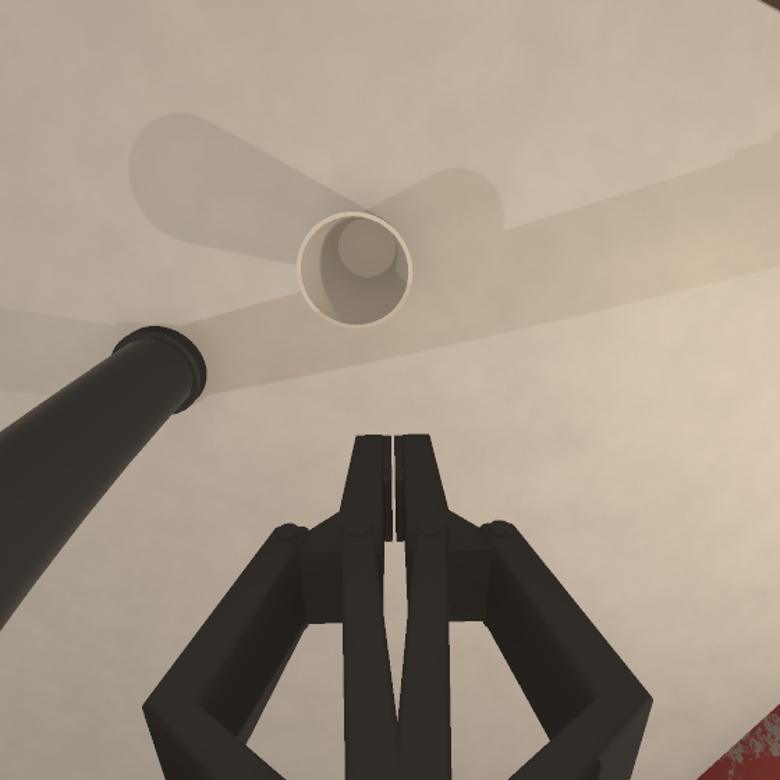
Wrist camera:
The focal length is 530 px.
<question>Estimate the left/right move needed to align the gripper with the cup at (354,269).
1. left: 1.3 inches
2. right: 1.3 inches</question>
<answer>1</answer>
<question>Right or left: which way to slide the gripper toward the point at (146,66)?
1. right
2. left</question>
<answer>2</answer>
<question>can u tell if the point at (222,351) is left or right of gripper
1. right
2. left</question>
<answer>2</answer>
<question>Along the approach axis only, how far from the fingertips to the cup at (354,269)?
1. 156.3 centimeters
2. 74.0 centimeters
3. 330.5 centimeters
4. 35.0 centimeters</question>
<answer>4</answer>
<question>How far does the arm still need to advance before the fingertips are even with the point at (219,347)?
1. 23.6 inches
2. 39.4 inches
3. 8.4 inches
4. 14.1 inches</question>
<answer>4</answer>
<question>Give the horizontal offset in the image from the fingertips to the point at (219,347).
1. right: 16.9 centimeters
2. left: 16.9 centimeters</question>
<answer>2</answer>
